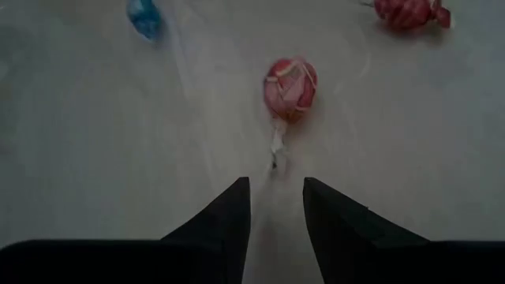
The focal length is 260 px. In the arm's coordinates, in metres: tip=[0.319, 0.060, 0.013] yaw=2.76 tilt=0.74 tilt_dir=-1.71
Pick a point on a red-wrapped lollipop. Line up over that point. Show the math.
Red-wrapped lollipop: pixel (289, 83)
Spot straight below the gripper: (284, 193)
Gap right in the picture ≈ 0.007 m
Gap up in the picture ≈ 0.048 m
Picture right, in the arm's axes = (cos(yaw), sin(yaw)) = (cos(2.76), sin(2.76)) = (-0.928, 0.372)
Picture up, in the arm's axes = (-sin(yaw), cos(yaw)) = (-0.372, -0.928)
Move = gap right × picture right + gap up × picture up = 0.007 × (-0.928, 0.372) + 0.048 × (-0.372, -0.928) = (-0.024, -0.042) m
New position = tip + move = (0.319, 0.060) + (-0.024, -0.042) = (0.295, 0.018) m
Distance to move = √((-0.024)² + (-0.042)²) = 0.048 m
Already lined up (within 0.02 m)? 0.048 ≥ 0.02, so no
